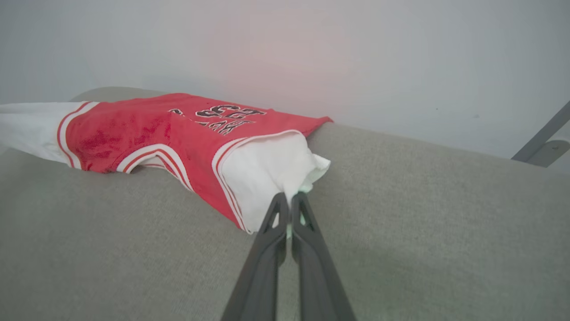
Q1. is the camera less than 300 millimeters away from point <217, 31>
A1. no

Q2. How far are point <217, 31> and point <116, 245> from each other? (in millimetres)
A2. 386 millimeters

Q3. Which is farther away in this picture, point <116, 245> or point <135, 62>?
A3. point <135, 62>

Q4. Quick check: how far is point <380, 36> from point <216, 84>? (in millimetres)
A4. 360 millimeters

